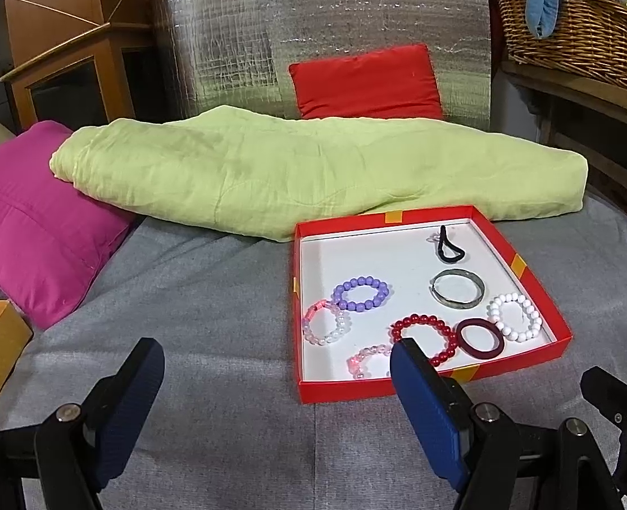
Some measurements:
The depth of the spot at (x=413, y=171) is 49 centimetres.
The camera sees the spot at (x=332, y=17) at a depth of 82 centimetres.
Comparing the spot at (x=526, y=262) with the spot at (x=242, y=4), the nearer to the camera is the spot at (x=526, y=262).
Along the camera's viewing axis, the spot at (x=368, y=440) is 24 centimetres out.
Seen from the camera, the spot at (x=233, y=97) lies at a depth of 97 centimetres.
